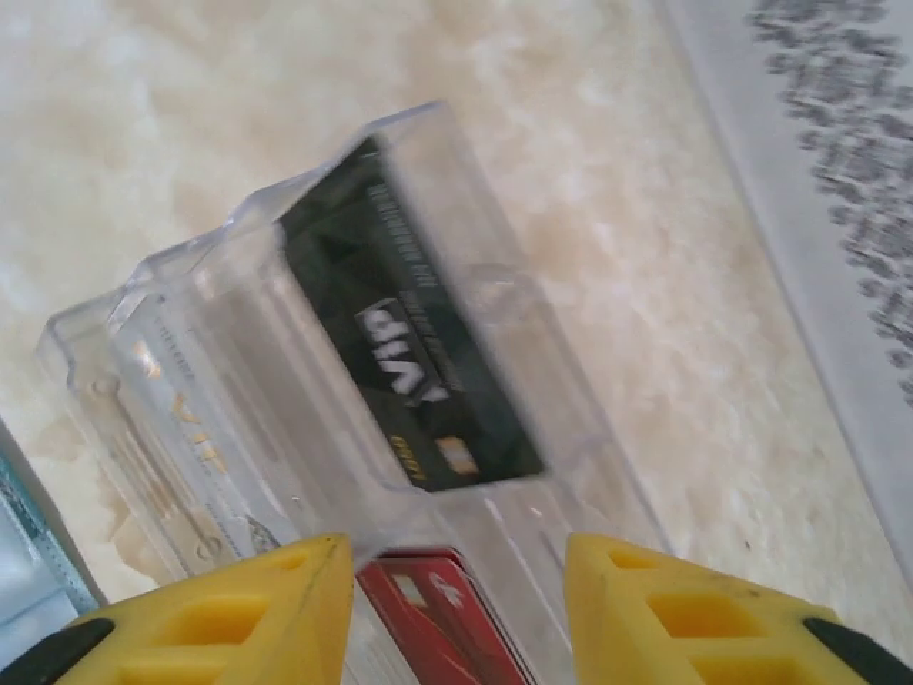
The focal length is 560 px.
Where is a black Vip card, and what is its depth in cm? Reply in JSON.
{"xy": [365, 271], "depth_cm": 14.6}
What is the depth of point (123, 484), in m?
0.173
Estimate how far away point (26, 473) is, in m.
0.160
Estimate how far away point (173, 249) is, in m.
0.192
